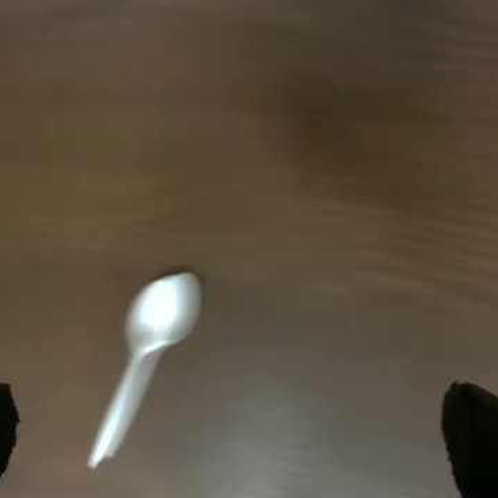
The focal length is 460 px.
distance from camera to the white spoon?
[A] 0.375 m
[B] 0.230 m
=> [A] 0.375 m
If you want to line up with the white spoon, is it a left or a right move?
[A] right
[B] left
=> [B] left
